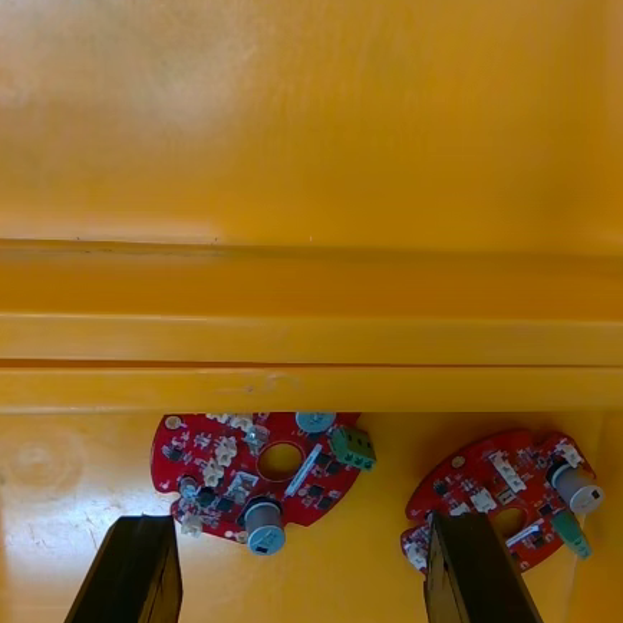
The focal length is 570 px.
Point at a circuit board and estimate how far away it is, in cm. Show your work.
Position in the image: (214, 470)
Endpoints: (152, 479), (356, 476)
Apparent size = √((356 − 152)² + (479 − 476)²) = 204 px
Actual size ≈ 8.8 cm
Distance from the camera = focal length × actual size / apparent size = 570 × 8.8 / 204 = 24.6 cm
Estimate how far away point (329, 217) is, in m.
0.223
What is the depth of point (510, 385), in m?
0.175
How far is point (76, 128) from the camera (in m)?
0.207
